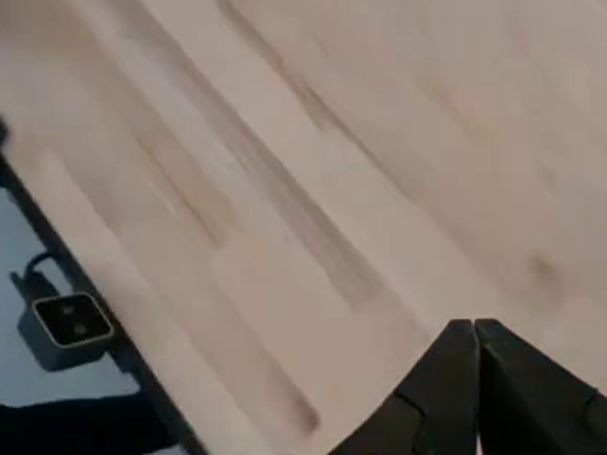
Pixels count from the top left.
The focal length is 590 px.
the spot at pixel (321, 176) camera depth: 359 mm
distance camera to the spot at pixel (221, 294): 408 mm
the spot at pixel (437, 185) range from camera: 316 mm
nearer item, the spot at pixel (397, 396) vs the spot at pixel (174, 260): The spot at pixel (397, 396)
the spot at pixel (321, 176) / the spot at pixel (231, 423) distance: 181 mm
camera range to the spot at pixel (269, 441): 391 mm
spatial distance the spot at pixel (397, 396) to the spot at pixel (221, 294): 342 mm
